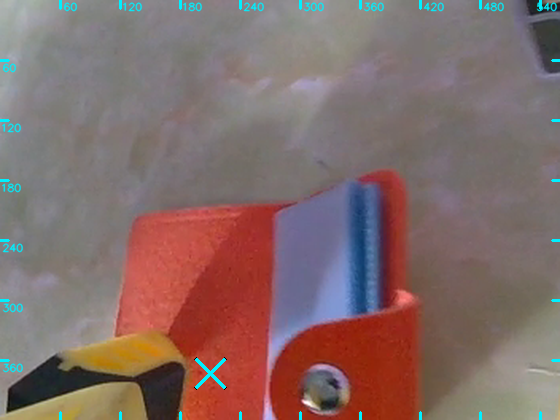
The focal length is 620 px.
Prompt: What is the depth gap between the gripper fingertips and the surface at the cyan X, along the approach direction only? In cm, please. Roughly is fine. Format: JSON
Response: {"value_cm": 9}

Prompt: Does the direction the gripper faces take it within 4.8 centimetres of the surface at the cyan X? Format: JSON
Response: {"value": false}

